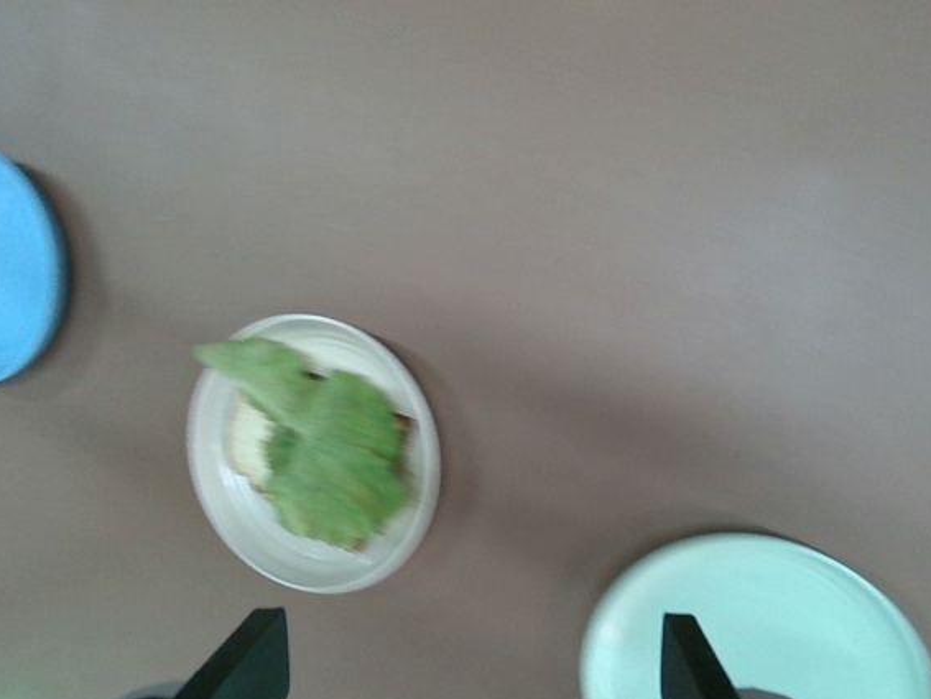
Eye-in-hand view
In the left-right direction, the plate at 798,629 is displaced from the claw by 180mm to the right.
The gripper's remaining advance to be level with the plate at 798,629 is 207mm.
